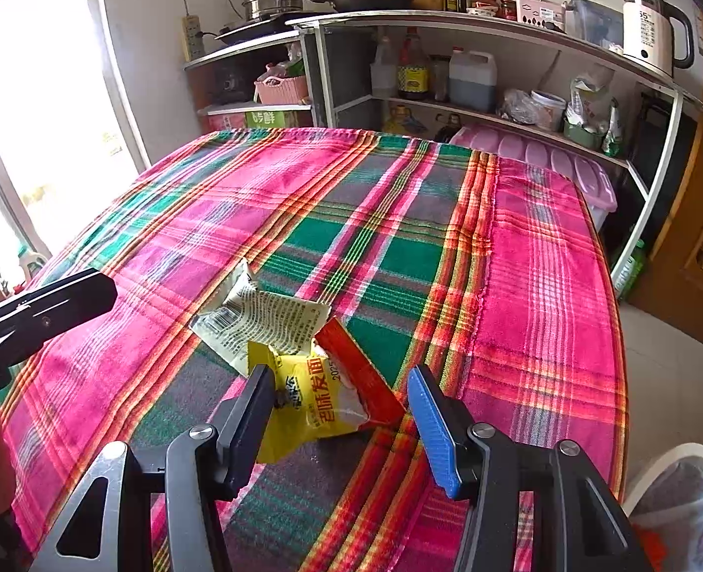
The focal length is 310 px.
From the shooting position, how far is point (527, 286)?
0.575 feet

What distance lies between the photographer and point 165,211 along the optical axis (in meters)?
0.283

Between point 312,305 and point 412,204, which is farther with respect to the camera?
point 412,204

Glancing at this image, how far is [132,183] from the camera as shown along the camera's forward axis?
36.2 cm

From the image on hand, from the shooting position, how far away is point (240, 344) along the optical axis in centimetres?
16.0

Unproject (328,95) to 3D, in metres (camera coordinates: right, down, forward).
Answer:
(-0.066, -0.606, 0.838)

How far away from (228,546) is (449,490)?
100 millimetres

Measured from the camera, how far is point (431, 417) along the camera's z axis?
0.088 meters

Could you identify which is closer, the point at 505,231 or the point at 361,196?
the point at 505,231

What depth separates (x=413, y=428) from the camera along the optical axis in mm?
125

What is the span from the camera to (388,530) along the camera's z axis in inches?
3.66

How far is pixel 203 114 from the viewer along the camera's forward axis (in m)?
1.130

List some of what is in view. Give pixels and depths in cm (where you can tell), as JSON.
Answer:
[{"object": "plaid-covered desk", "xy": [541, 270], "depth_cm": 18.4}, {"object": "pale packet", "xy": [262, 322], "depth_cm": 17.0}, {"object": "white bin", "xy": [680, 509]}, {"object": "yellow wrapper", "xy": [314, 402], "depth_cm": 11.2}]

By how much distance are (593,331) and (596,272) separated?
62 mm

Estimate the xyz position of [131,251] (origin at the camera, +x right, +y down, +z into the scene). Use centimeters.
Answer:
(-21.1, -3.5, 24.0)

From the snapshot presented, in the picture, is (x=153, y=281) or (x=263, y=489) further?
(x=153, y=281)

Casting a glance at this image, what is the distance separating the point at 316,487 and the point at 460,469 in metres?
0.072

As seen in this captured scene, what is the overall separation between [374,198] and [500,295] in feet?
0.444
